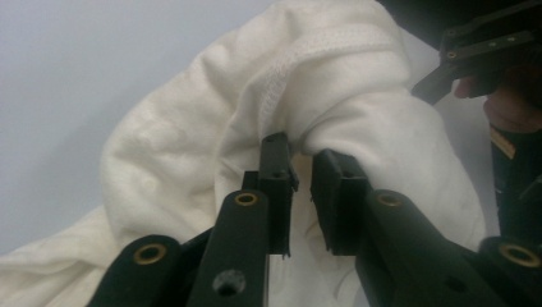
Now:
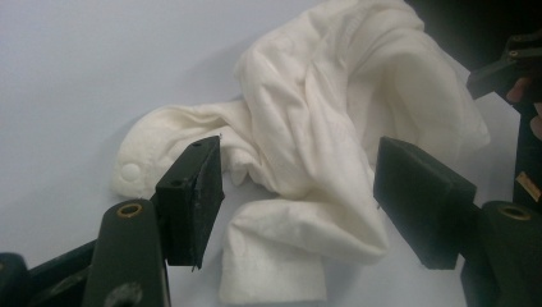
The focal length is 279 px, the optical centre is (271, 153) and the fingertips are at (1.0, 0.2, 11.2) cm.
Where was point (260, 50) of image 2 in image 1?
[120, 154]
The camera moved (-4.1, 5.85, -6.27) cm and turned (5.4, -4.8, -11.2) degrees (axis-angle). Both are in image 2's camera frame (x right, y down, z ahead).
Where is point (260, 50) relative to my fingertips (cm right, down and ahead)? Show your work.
Match in image 1: (120, 154)
Lens distortion: small
Corrected for the turn = (120, 154) rotated by (-5.4, 4.8, 11.2) degrees = (149, 154)
Disparity in x = 149 − 260 = -111 px
Pixels from centre = 149 − 271 = -122 px
Depth = (focal length × move right − pixels from centre × move ahead) / disparity = (279 × (-4.1) − (-122) × (-6.27)) / (-111) = (-1143.9 − 764.94) / (-111) = -1908.84 / (-111) = 17.2 cm
Right of the camera = (x − centre x) × depth / focal length = (260 − 271) × 17.2 / 279 = -0.7 cm
Down from the camera = (y − centre y) × depth / focal length = (50 − 153) × 17.2 / 279 = -6.3 cm
Offset = (right, down, depth) − fingertips = (-0.7, -6.3, 17.2) − (1.0, 0.2, 11.2) = (-1.7, -6.5, 6.0) cm
Is that point where the fingertips would close? no
